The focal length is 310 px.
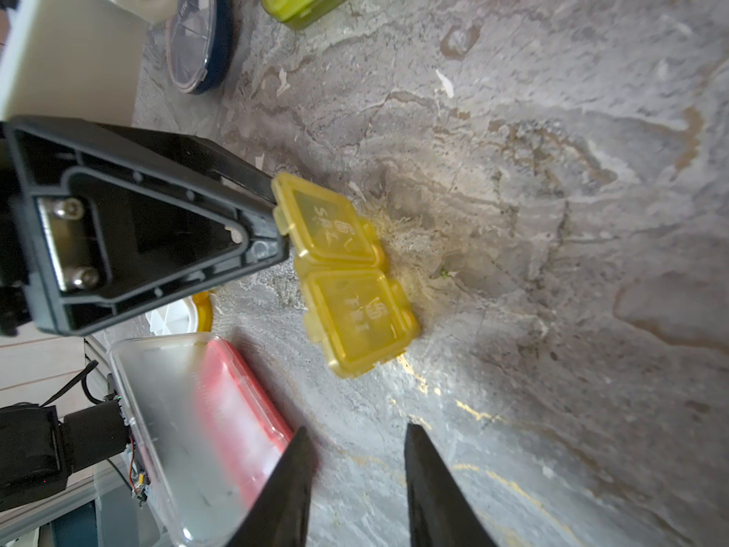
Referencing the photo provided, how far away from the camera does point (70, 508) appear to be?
593mm

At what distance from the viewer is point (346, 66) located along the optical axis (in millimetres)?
147

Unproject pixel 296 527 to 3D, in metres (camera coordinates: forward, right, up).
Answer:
(0.073, -0.016, -0.056)

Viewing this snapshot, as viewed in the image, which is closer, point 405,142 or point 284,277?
point 405,142

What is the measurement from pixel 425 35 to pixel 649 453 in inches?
5.98

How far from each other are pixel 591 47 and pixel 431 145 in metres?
0.054

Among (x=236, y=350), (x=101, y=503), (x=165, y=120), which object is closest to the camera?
(x=236, y=350)

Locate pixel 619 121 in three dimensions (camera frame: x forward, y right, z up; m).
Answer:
(0.088, 0.073, 0.041)

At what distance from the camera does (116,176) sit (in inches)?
3.77

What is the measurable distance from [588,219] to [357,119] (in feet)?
0.338

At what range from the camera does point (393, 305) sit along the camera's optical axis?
4.96 inches

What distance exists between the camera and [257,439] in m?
0.180

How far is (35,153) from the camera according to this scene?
8.9cm

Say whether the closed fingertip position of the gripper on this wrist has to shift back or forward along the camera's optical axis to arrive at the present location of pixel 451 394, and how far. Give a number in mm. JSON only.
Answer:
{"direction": "forward", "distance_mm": 30}

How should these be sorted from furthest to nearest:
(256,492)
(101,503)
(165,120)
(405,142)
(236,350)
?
(101,503), (165,120), (236,350), (256,492), (405,142)

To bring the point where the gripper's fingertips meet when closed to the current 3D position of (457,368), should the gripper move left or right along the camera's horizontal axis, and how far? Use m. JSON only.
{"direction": "right", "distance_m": 0.037}

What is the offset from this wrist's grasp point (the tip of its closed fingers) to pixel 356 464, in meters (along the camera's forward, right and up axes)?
(0.066, -0.004, -0.044)

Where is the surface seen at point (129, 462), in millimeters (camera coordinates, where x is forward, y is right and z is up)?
(407, -314, -235)

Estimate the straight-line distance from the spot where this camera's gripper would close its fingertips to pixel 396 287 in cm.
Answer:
6.0

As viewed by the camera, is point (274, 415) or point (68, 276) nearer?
point (68, 276)

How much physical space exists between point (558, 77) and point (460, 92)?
3.2 centimetres

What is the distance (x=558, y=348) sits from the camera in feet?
0.332

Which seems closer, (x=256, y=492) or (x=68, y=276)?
(x=68, y=276)

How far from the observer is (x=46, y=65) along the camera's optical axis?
10.4cm

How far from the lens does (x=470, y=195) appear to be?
0.115 m

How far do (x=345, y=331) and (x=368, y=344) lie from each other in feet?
0.035

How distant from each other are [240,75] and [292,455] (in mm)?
216
